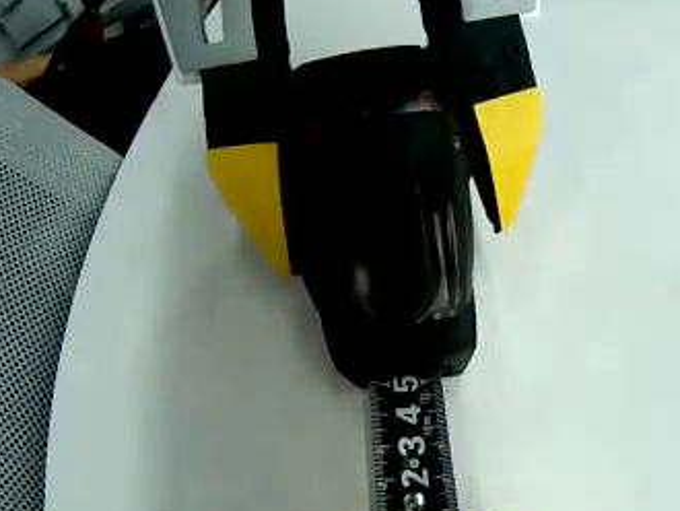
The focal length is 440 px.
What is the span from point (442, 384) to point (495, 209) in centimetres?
5.7

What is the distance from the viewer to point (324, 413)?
0.464 feet

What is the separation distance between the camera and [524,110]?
0.362ft

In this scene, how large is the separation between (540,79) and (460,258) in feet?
0.57

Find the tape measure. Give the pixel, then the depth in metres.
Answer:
[382,248], 0.094 metres

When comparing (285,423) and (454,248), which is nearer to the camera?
(454,248)

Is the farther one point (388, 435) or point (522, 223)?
point (522, 223)

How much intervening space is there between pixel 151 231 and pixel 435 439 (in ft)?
0.58

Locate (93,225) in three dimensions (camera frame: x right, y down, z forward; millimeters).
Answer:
(-164, -25, 256)

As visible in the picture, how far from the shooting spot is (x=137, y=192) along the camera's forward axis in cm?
24.2

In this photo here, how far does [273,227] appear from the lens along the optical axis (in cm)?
12.6

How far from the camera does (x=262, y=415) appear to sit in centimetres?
14.7

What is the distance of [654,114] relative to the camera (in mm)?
183

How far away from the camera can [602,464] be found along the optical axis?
10.6cm

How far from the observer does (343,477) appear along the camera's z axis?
12.8cm

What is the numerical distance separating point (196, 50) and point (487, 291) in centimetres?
12.4

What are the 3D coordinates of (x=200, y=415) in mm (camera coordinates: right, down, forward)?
(-55, 58, 153)

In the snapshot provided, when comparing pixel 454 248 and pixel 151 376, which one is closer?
pixel 454 248
